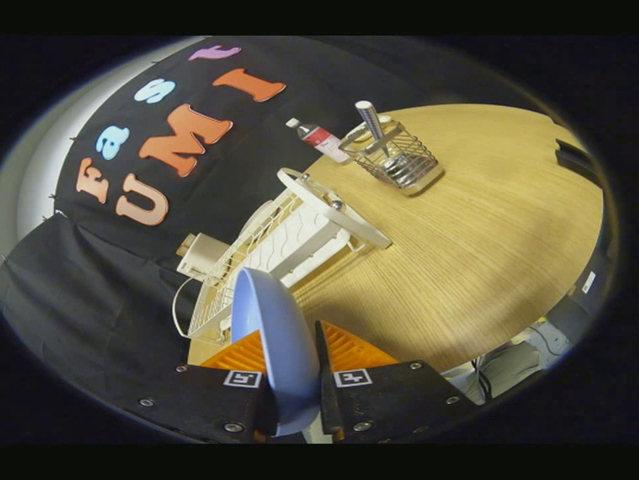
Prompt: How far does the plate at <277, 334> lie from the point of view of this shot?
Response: 9.5 centimetres

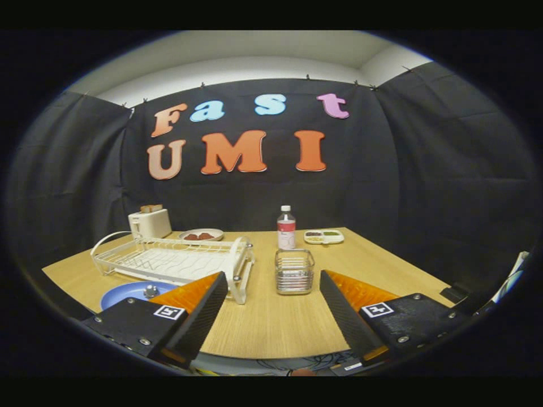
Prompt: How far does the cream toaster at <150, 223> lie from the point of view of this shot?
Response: 63.9 centimetres

